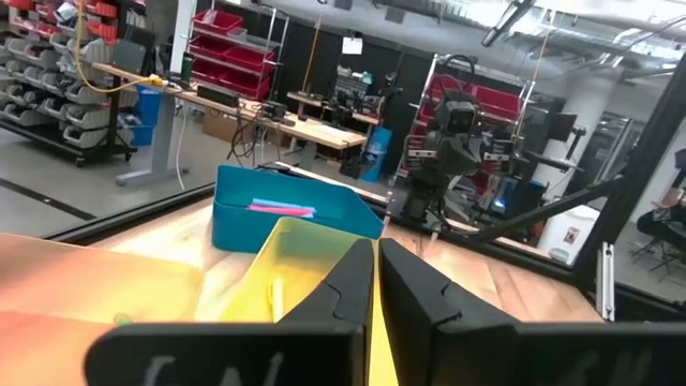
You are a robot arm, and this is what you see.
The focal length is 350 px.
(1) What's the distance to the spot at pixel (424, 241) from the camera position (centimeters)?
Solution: approximately 71.5 cm
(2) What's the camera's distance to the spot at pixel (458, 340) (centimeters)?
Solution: approximately 5.0 cm
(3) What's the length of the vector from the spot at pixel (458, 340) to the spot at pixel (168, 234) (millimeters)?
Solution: approximately 499 mm
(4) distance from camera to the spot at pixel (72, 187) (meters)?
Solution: approximately 2.308 m
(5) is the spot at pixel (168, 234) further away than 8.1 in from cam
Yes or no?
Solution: yes
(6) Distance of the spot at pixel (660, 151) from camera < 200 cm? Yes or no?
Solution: yes
